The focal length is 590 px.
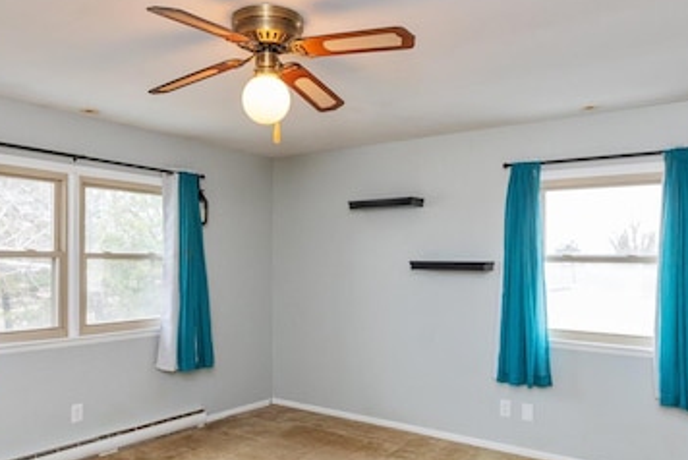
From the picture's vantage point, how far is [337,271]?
223 inches

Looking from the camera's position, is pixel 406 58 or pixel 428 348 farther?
pixel 428 348

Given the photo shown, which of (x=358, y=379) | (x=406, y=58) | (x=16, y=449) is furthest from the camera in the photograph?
(x=358, y=379)

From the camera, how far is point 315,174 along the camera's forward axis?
19.1 feet

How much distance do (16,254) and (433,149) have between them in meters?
3.32

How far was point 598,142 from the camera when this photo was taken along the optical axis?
436cm

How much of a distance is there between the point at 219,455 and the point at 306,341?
1666mm

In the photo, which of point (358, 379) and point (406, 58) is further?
point (358, 379)

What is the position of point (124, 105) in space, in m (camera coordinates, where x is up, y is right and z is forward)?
(0.85, -1.52, 4.06)

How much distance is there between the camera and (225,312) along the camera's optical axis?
551 cm

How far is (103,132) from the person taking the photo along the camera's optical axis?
4.50 metres

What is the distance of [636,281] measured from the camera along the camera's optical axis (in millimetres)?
4219

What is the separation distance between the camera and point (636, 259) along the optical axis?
4191 mm

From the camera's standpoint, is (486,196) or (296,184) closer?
(486,196)

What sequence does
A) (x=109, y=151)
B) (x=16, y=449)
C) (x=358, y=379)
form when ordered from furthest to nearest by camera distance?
1. (x=358, y=379)
2. (x=109, y=151)
3. (x=16, y=449)

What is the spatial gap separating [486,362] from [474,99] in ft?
6.81

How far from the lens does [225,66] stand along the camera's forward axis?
101 inches

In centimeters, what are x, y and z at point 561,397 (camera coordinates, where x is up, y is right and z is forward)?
(-124, 160, 440)

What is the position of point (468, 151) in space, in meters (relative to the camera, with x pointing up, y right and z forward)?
(0.63, 1.00, 4.92)

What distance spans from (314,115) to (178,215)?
1479mm

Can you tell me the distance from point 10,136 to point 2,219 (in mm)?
560

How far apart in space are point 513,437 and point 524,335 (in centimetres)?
85

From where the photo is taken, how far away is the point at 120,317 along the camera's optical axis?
15.2 ft
